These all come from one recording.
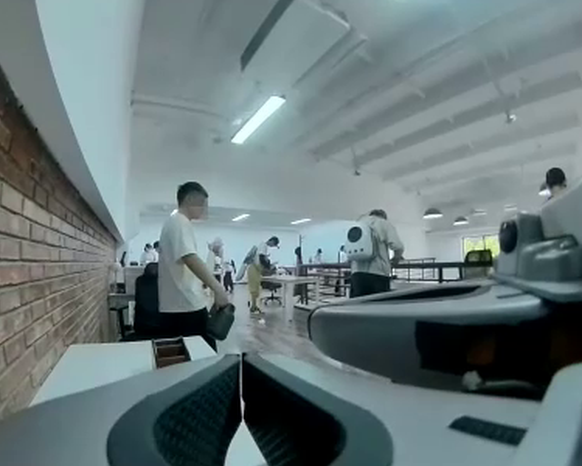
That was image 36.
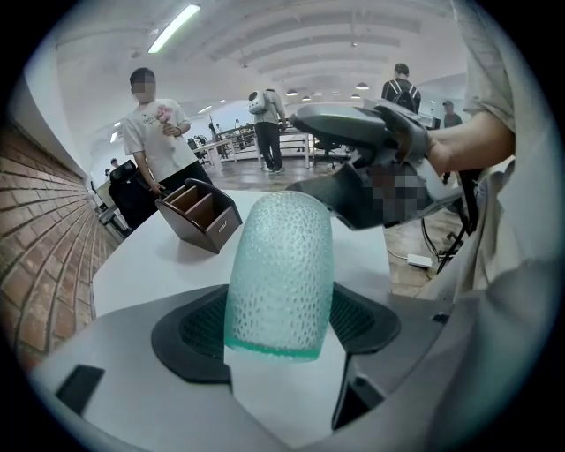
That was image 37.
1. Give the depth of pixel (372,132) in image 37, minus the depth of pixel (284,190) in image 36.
-431 cm.
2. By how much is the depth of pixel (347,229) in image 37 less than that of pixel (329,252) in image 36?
488 cm.
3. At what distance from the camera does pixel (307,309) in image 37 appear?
6 cm.
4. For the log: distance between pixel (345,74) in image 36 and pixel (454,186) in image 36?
452 cm.
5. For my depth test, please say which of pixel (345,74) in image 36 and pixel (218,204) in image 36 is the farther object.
Pixel (218,204) in image 36.
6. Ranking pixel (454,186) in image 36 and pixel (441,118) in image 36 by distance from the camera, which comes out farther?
Pixel (454,186) in image 36.
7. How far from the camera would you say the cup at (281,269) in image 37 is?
7 cm.
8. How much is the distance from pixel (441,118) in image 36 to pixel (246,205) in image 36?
376 cm.
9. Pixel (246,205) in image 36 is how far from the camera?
402 cm.
